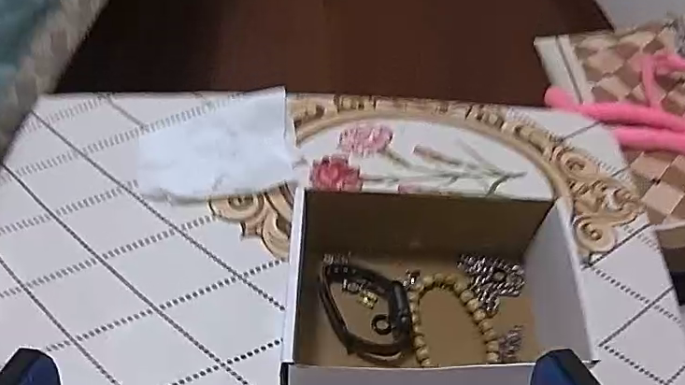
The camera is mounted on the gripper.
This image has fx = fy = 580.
(1) The cardboard box @ <389, 232> doesn't move. Which direction in the frame, up or down, does the white cloth @ <238, 148> have to travel to reach it?
Solution: Down
(2) The cardboard box @ <389, 232> is where the white cloth @ <238, 148> has to end up. Which way does it move, left or right?
Solution: Right
